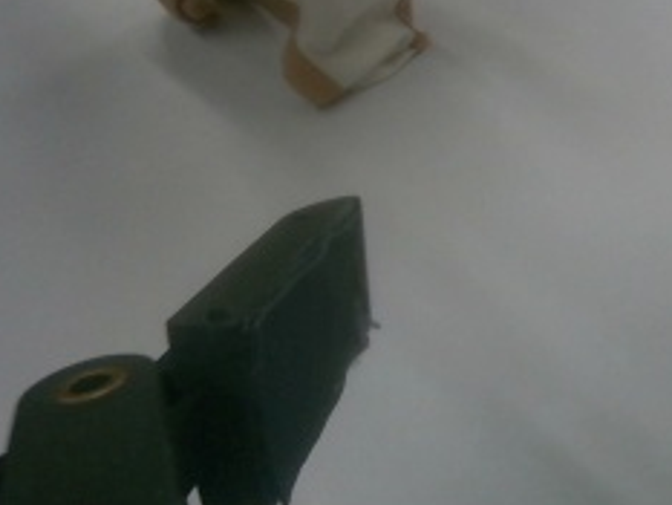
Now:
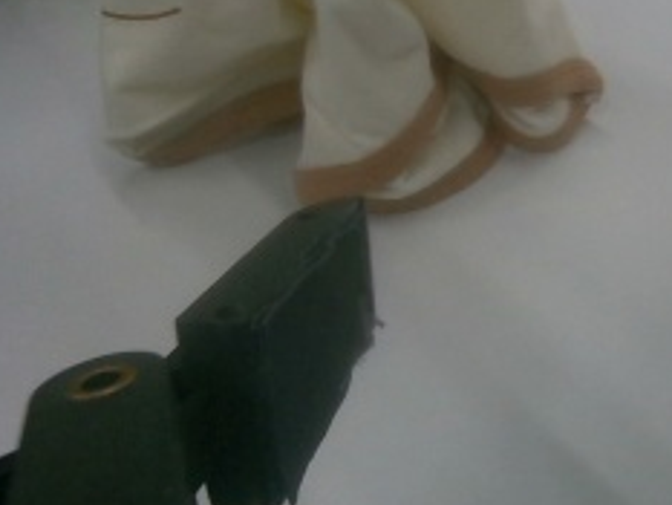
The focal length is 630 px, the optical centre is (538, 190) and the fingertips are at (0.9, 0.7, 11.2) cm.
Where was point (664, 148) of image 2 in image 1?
[651, 133]
